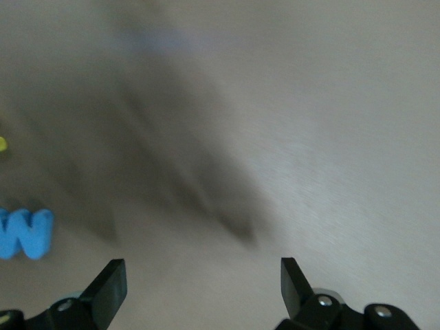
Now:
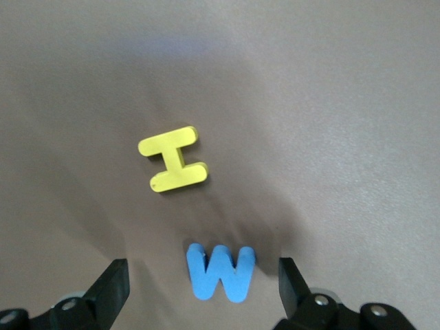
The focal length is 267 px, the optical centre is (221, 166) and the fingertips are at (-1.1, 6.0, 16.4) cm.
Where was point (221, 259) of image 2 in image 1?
[18, 221]
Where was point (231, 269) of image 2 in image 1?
[27, 228]
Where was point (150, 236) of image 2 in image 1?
out of view
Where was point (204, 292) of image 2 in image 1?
[5, 252]
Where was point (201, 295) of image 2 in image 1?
[2, 255]
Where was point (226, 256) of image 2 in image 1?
[22, 218]
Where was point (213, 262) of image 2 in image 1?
[11, 224]
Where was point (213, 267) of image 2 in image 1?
[11, 229]
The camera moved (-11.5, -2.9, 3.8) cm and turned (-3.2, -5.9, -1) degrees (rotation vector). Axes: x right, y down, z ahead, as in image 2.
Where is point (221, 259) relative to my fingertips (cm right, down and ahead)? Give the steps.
In image 1: (18, 221)
Lens distortion: small
Without the rotation = (18, 221) rotated by (3.2, 5.9, 1) degrees = (59, 199)
Disparity in x = 59 − 221 = -162 px
Pixels from centre = 59 − 221 = -162 px
Depth = (focal length × move right − pixels from centre × move ahead) / disparity = (267 × (-11.5) − (-162) × 3.8) / (-162) = (-3070.5 − (-615.6)) / (-162) = -2454.9 / (-162) = 15.2 cm
Right of the camera = (x − centre x) × depth / focal length = (221 − 221) × 15.2 / 267 = 0.0 cm
Down from the camera = (y − centre y) × depth / focal length = (259 − 166) × 15.2 / 267 = 5.3 cm
Offset = (right, down, depth) − fingertips = (0.0, 5.3, 15.2) − (-1.1, 6.0, 16.4) = (1.1, -0.7, -1.2) cm
Between the fingers? yes
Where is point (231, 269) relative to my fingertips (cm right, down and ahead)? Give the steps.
In image 1: (27, 228)
Lens distortion: small
Without the rotation = (27, 228) rotated by (3.2, 5.9, 1) degrees = (67, 206)
Disparity in x = 67 − 231 = -164 px
Pixels from centre = 67 − 221 = -154 px
Depth = (focal length × move right − pixels from centre × move ahead) / disparity = (267 × (-11.5) − (-154) × 3.8) / (-164) = (-3070.5 − (-585.2)) / (-164) = -2485.3 / (-164) = 15.2 cm
Right of the camera = (x − centre x) × depth / focal length = (231 − 221) × 15.2 / 267 = 0.6 cm
Down from the camera = (y − centre y) × depth / focal length = (269 − 166) × 15.2 / 267 = 5.9 cm
Offset = (right, down, depth) − fingertips = (0.6, 5.9, 15.2) − (-1.1, 6.0, 16.4) = (1.7, -0.1, -1.2) cm
Between the fingers? yes
